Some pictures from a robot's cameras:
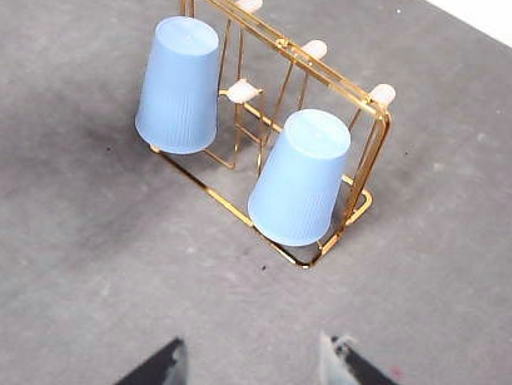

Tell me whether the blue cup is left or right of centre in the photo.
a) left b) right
a
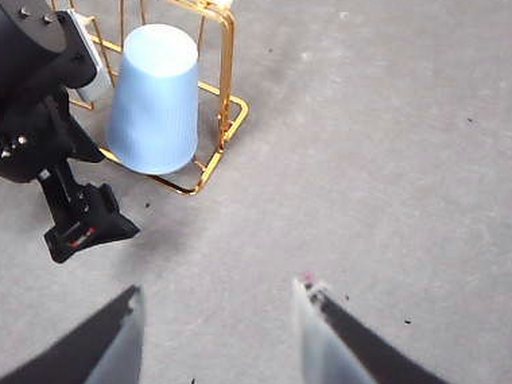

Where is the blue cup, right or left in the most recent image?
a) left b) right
a
